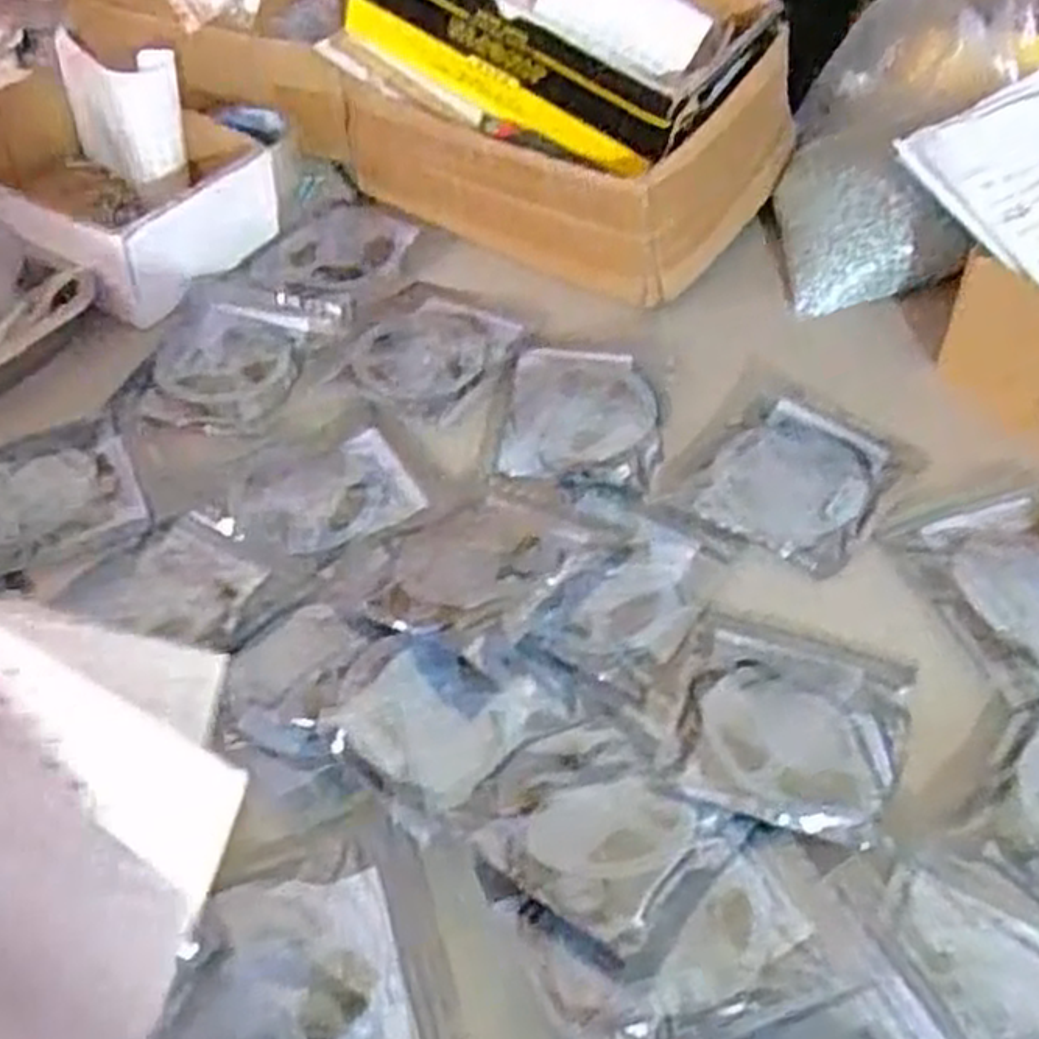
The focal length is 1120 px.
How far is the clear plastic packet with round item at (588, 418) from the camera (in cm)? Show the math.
Edge pixels: (501, 426), (662, 425)
Physical size ≈ 11.5 cm
Size in the image = √((662 - 501)² + (426 - 425)²) = 161 px
Distance from the camera = focal length × physical size / size in the image = 1120 × 11.5 / 161 = 80.0 cm
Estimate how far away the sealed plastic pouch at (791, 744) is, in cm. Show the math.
Edge pixels: (670, 696), (903, 765)
Physical size ≈ 13.1 cm
Size in the image = √((903 - 670)² + (765 - 696)²) = 243 px
Distance from the camera = focal length × physical size / size in the image = 1120 × 13.1 / 243 = 60.4 cm
